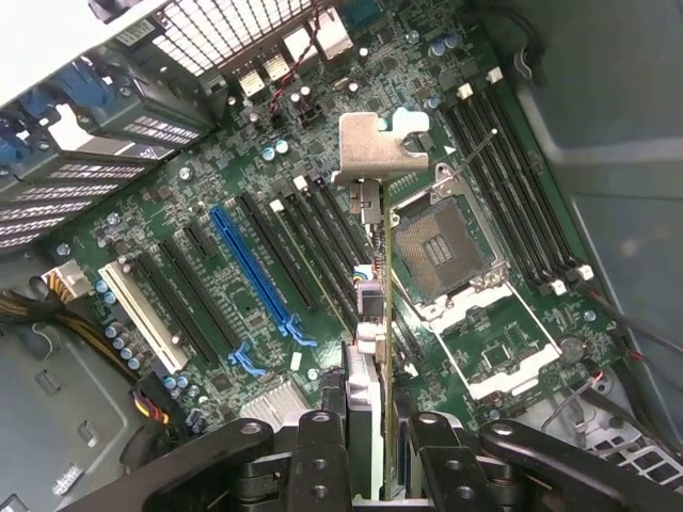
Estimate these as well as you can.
- estimated 3D distance, the point at x=66, y=366 to the point at x=573, y=146 (metres): 0.340
- depth to the point at x=573, y=146 (metres): 0.251
- farther item, the point at x=447, y=483 vs the point at x=172, y=188: point at x=172, y=188
- camera range to the point at x=427, y=409 (metres): 0.313
- lens-to-point at x=66, y=366 distance (metres): 0.260
- the point at x=616, y=144 distance from lens (metres): 0.213
- camera-to-point at x=446, y=299 distance (metres): 0.294
